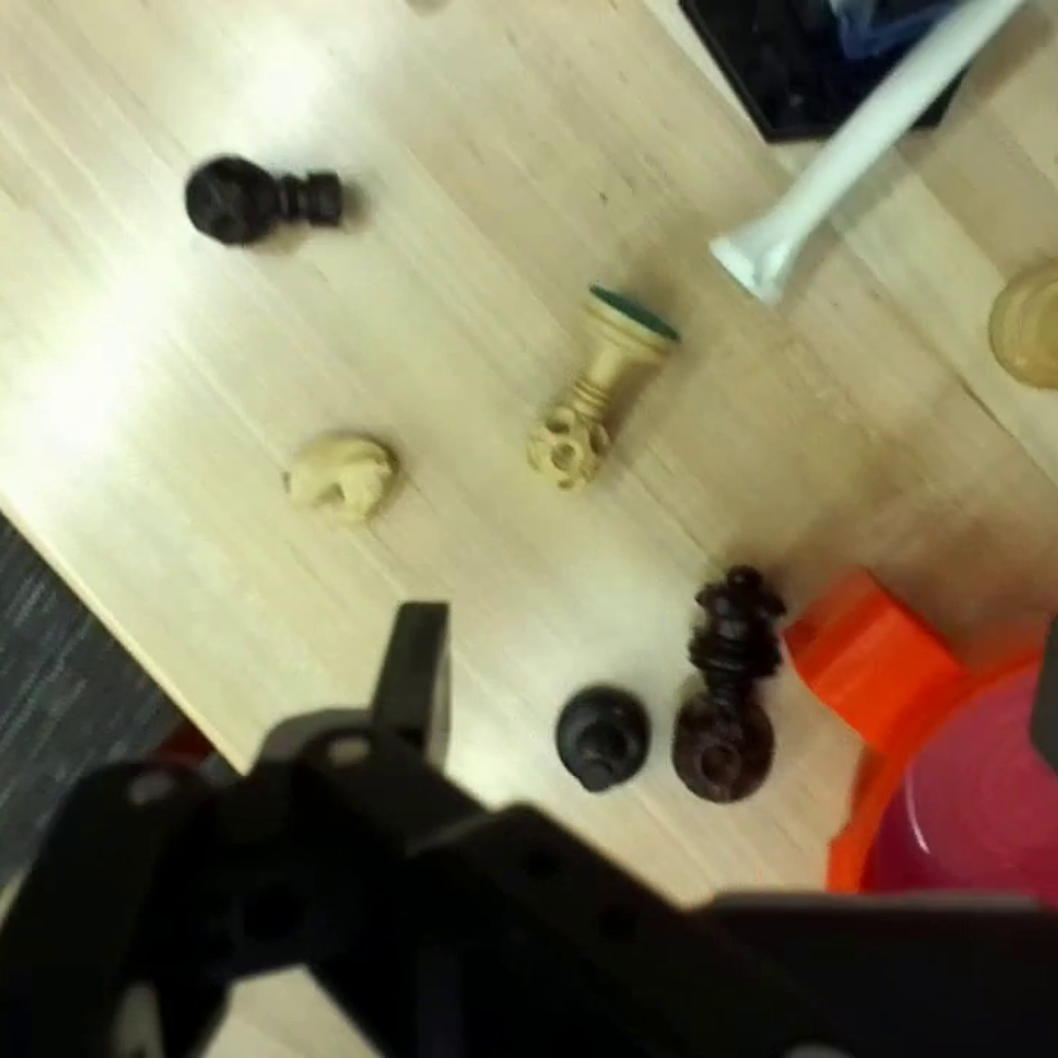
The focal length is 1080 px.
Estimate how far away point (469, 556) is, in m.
0.35
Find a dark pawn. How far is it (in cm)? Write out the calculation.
Position in the image: (238, 200)
Endpoints: (185, 200), (343, 200)
Size in the image = 343 − 185 = 158 px
Real size ≈ 4.6 cm
Distance from the camera = focal length × real size ÷ size in the image = 1080 × 4.6 ÷ 158 = 31.4 cm
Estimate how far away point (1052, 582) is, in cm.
32.9
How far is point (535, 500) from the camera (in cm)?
34.2
